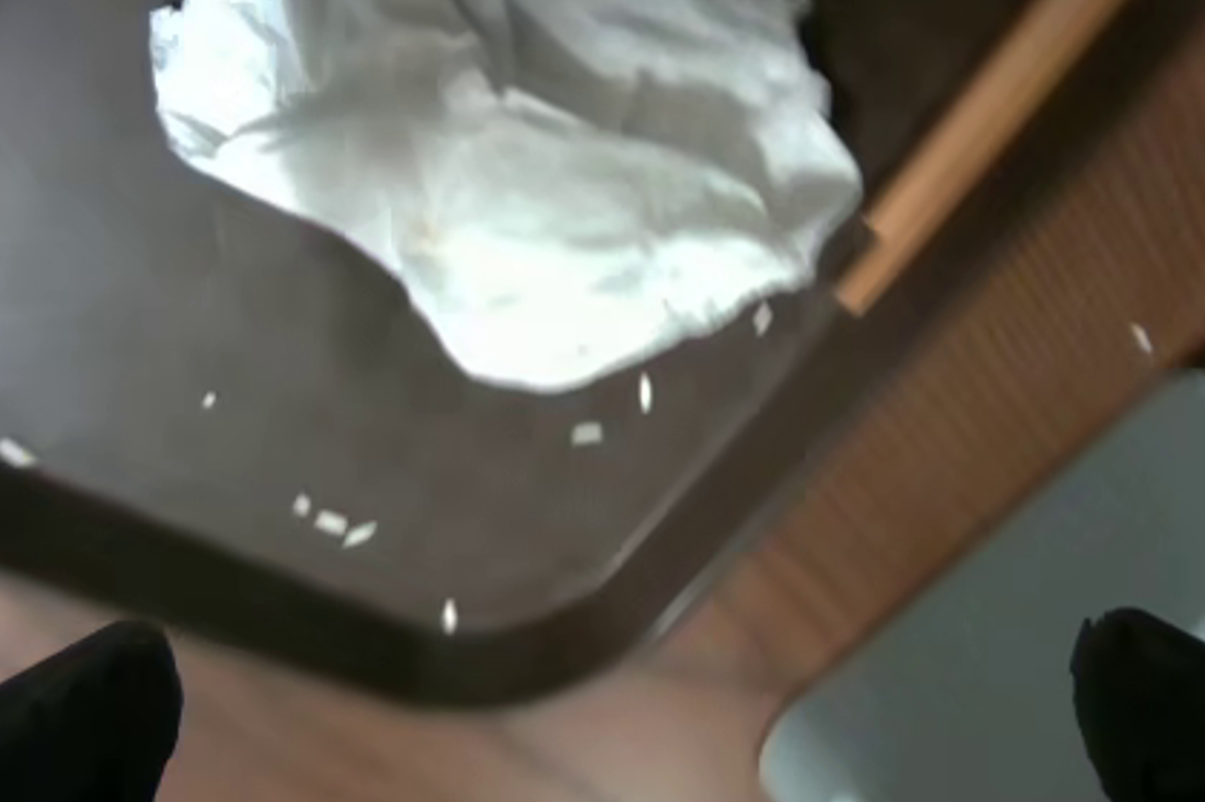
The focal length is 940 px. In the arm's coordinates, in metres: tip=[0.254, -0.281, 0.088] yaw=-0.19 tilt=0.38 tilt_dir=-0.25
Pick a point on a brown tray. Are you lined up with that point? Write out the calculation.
Brown tray: pixel (565, 656)
Going straight down, the gripper lands at: (449, 321)
Error right in the image ≈ 0.021 m
Error up in the image ≈ -0.091 m
Image right, in the arm's axes = (cos(yaw), sin(yaw)) = (cos(-0.19), sin(-0.19)) = (0.982, -0.189)
Image up, in the arm's axes = (-sin(yaw), cos(yaw)) = (0.189, 0.982)
Move = error right · image right + error up · image up = 0.021 · (0.982, -0.189) + (-0.091) · (0.189, 0.982) = (0.003, -0.093) m
Target = tip + move = (0.254, -0.281) + (0.003, -0.093) = (0.257, -0.374) m
Length of the move = √(0.003² + (-0.093)²) = 0.093 m
Lined up (within 0.02 m)? 0.093 ≥ 0.02, so no
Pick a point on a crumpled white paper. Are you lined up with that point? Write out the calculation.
Crumpled white paper: pixel (533, 133)
Going straight down, the gripper lands at: (449, 321)
Error right in the image ≈ 0.016 m
Error up in the image ≈ 0.032 m
Image right, in the arm's axes = (cos(yaw), sin(yaw)) = (cos(-0.19), sin(-0.19)) = (0.982, -0.189)
Image up, in the arm's axes = (-sin(yaw), cos(yaw)) = (0.189, 0.982)
Move = error right · image right + error up · image up = 0.016 · (0.982, -0.189) + 0.032 · (0.189, 0.982) = (0.022, 0.028) m
Target = tip + move = (0.254, -0.281) + (0.022, 0.028) = (0.276, -0.253) m
Length of the move = √(0.022² + 0.028²) = 0.036 m
Lined up (within 0.02 m)? 0.036 ≥ 0.02, so no
